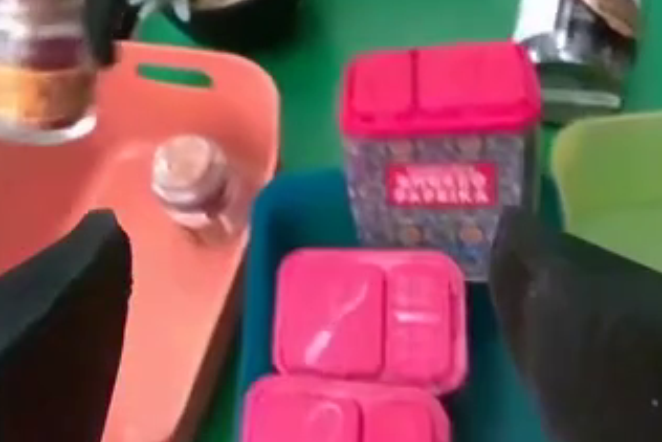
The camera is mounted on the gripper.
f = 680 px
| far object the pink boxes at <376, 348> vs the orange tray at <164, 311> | The orange tray |
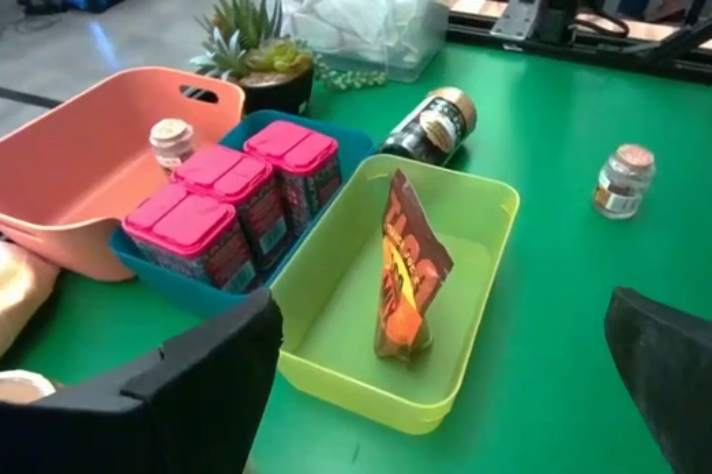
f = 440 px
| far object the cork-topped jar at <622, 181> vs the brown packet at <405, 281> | The cork-topped jar |
